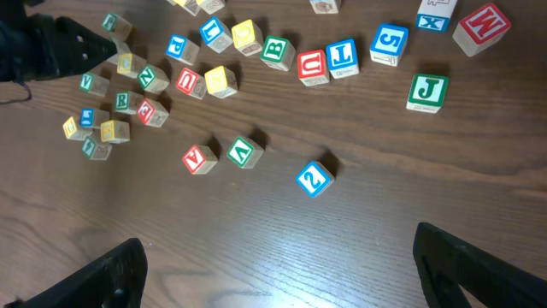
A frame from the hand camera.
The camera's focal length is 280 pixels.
Input: I need the yellow block near (244, 29) at the green-lettered block near (430, 85). Do I move it left or right in the picture?
Output: right
Input: To reach the yellow block near (244, 29), which vertical direction in the picture must the green-lettered block near (430, 85) travel?
Output: up
Input: Is 15 inches forward too far, in the sense that the gripper's fingertips would go past the green-lettered block near (430, 85)? Write 1 for yes and 0 for no.
Output: 1
